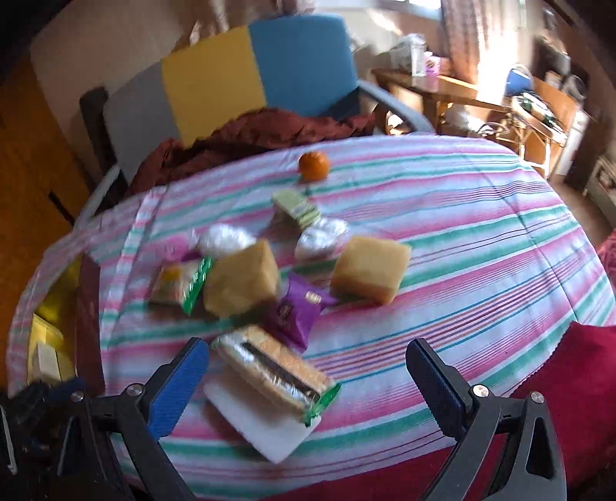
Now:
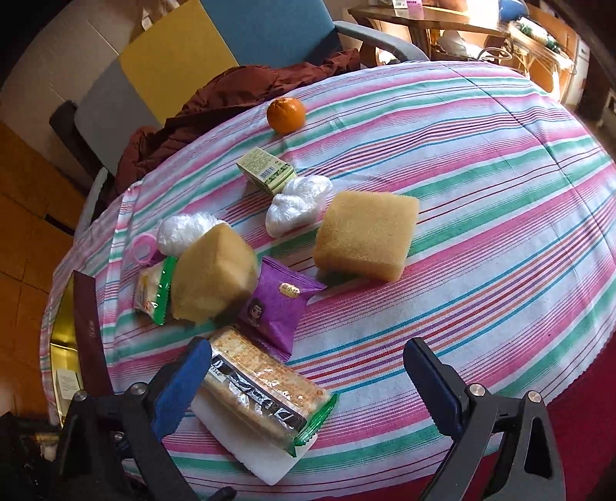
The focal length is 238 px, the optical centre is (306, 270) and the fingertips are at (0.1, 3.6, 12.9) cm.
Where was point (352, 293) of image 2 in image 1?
[355, 310]
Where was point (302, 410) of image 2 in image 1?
[317, 389]
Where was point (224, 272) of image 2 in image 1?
[263, 278]
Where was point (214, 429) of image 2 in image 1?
[227, 409]
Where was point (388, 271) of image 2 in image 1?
[383, 296]
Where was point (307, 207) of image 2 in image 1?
[330, 242]
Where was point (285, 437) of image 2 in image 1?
[302, 409]
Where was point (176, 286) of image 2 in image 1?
[213, 283]
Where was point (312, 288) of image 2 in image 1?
[328, 300]
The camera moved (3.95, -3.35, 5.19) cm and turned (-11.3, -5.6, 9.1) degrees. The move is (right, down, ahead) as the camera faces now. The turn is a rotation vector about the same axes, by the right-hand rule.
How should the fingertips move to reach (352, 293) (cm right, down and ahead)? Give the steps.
Match in image 1: (355, 310)
Lens distortion: small
Without the rotation = (355, 310) rotated by (11.3, 5.6, -9.1) degrees = (381, 253)
Disparity in y = 253 - 293 = -40 px
Pixels from centre = 253 - 270 = -17 px
Depth = (focal length × move down - pixels from centre × move ahead) / disparity = (238 × (-3.35) - (-17) × 5.19) / (-40) = (-797.3 - (-88.23)) / (-40) = -709.07 / (-40) = 17.7 cm
Right of the camera = (x - centre x) × depth / focal length = (352 - 306) × 17.7 / 238 = 3.4 cm
Down from the camera = (y - centre y) × depth / focal length = (293 - 270) × 17.7 / 238 = 1.7 cm
From the fingertips = (right, down, depth) - fingertips = (3.4, 1.7, 17.7) - (0.1, 3.6, 12.9) = (3.3, -1.9, 4.8) cm
If I closed now, would that point be between the fingertips? no
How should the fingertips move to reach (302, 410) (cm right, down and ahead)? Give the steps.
Match in image 1: (317, 389)
Lens distortion: too large to triangulate
Depth by eye ≈ 12.8 cm
Right of the camera ≈ -0.3 cm
Down from the camera ≈ 8.7 cm
From the fingertips = (right, down, depth) - fingertips = (-0.3, 8.7, 12.8) - (0.1, 3.6, 12.9) = (-0.4, 5.1, -0.1) cm
If I closed now, would that point be between the fingertips? no
